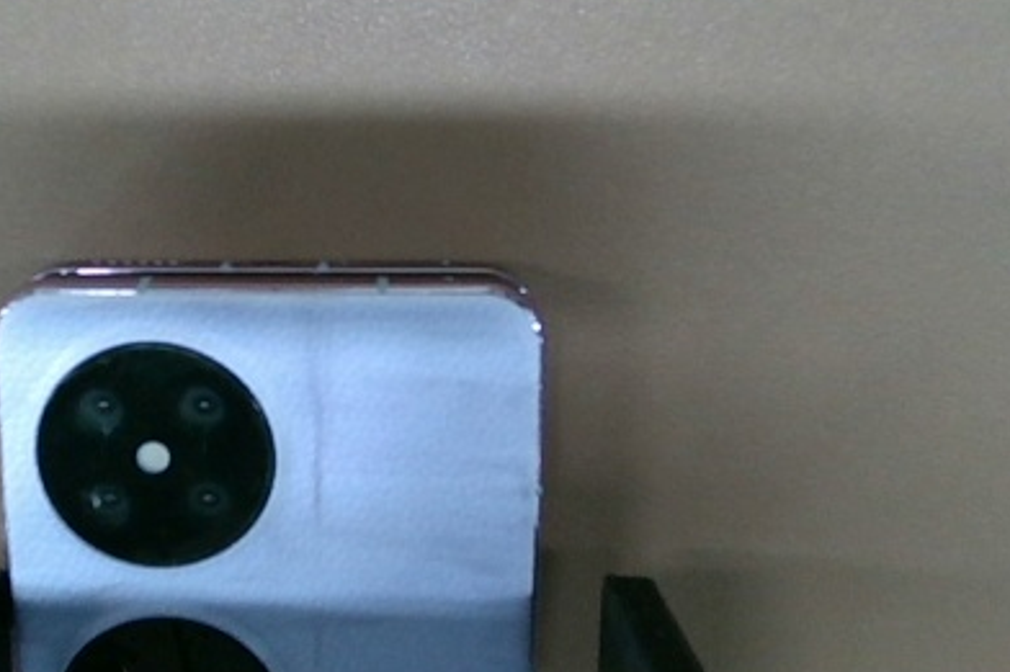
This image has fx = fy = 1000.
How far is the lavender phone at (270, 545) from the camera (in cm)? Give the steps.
Real size ~ 7.2 cm
Opposite edges: (9, 545), (537, 545)
Size in the image = 537 - 9 = 528 px
Depth = focal length * real size / size in the image = 1000 * 7.2 / 528 = 13.6 cm
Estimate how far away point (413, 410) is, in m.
0.132
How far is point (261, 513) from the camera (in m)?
0.134
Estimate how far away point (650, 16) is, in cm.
13.6
